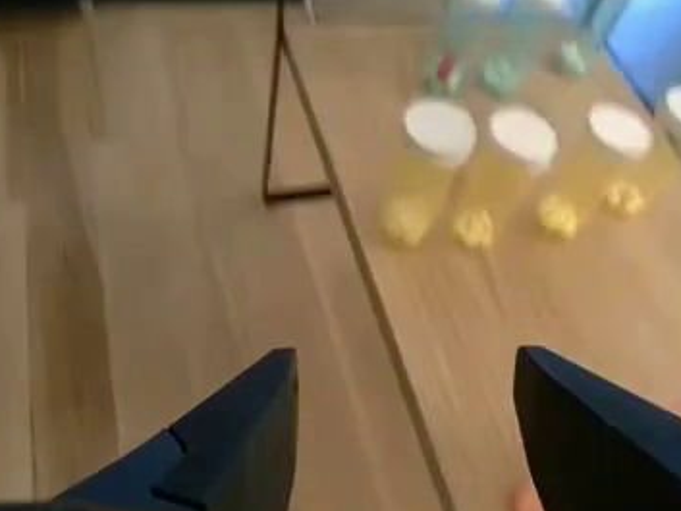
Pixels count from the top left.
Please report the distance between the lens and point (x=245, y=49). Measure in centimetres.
55.2
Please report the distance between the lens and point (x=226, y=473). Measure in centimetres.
6.4
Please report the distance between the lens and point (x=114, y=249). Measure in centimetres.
41.4
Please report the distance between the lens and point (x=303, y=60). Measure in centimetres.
32.9
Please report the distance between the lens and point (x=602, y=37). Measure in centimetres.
34.4
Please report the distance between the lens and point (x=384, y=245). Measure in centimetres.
26.7
